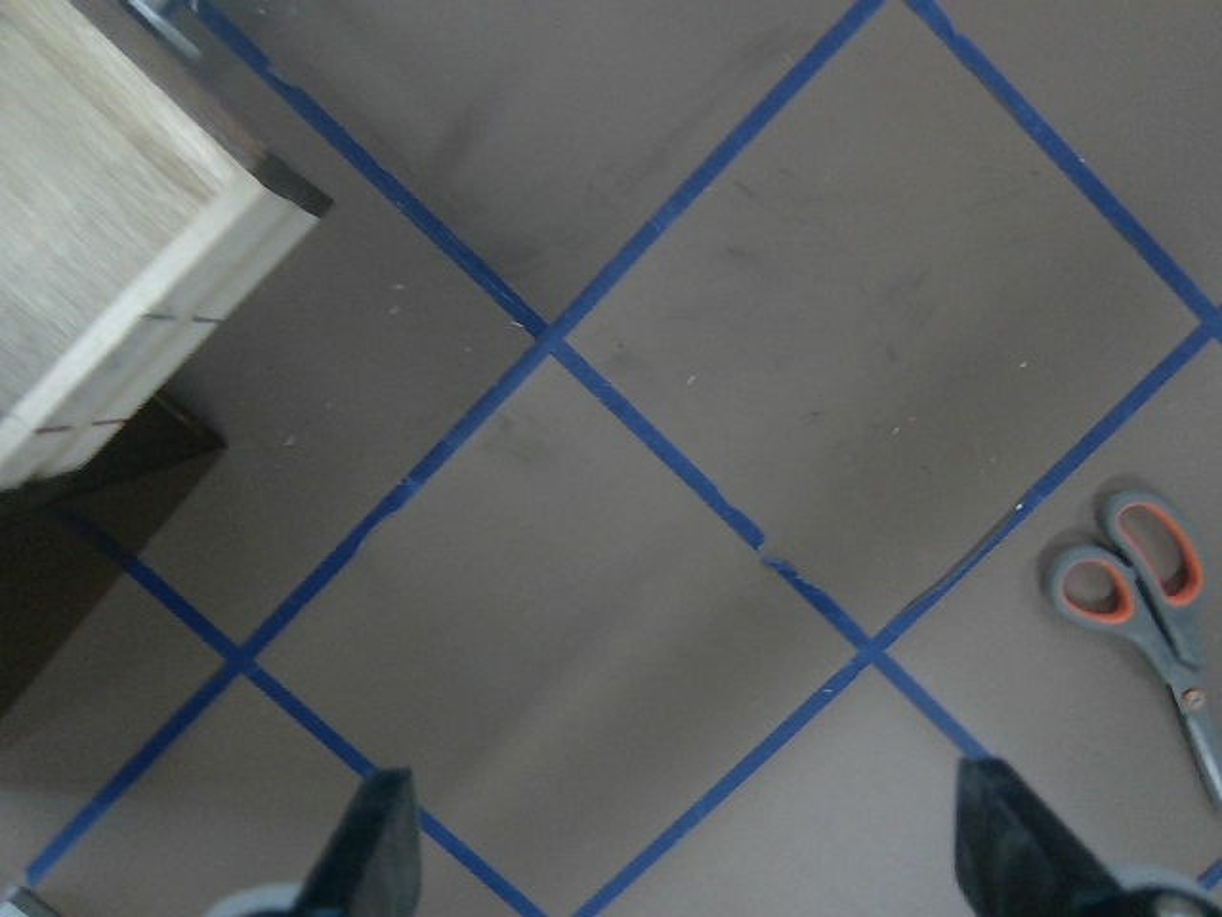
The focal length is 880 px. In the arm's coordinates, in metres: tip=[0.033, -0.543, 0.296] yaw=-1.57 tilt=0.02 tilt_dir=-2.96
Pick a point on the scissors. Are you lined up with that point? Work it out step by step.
Scissors: pixel (1148, 610)
Spot straight below the gripper: (638, 506)
Gap right in the image: about 0.269 m
Gap up in the image: about -0.059 m
Image right, in the arm's axes = (cos(yaw), sin(yaw)) = (cos(-1.57), sin(-1.57)) = (0.001, -1.000)
Image up, in the arm's axes = (-sin(yaw), cos(yaw)) = (1.000, 0.001)
Move = gap right * image right + gap up * image up = 0.269 * (0.001, -1.000) + (-0.059) * (1.000, 0.001) = (-0.059, -0.269) m
Target = tip + move = (0.033, -0.543) + (-0.059, -0.269) = (-0.026, -0.812) m
Distance to move = sqrt((-0.059)^2 + (-0.269)^2) = 0.275 m
Lined up (within 0.02 m)? 0.275 >= 0.02, so no
